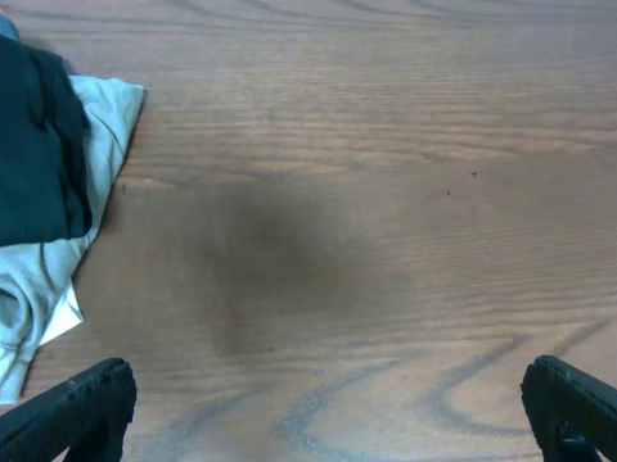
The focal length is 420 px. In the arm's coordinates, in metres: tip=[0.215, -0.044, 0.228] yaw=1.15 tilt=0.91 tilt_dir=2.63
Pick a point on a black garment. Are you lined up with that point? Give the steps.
Black garment: pixel (0, 114)
Spot straight below the gripper: (288, 415)
Error right in the picture ≈ -0.208 m
Error up in the picture ≈ 0.180 m
Picture right, in the arm's axes = (cos(yaw), sin(yaw)) = (cos(1.15), sin(1.15)) = (0.408, 0.913)
Picture up, in the arm's axes = (-sin(yaw), cos(yaw)) = (-0.913, 0.408)
Move = error right · picture right + error up · picture up = -0.208 · (0.408, 0.913) + 0.180 · (-0.913, 0.408) = (-0.249, -0.116) m
Target = tip + move = (0.215, -0.044) + (-0.249, -0.116) = (-0.034, -0.160) m
Distance to move = √((-0.249)² + (-0.116)²) = 0.275 m
Lined up (within 0.02 m)? 0.275 ≥ 0.02, so no
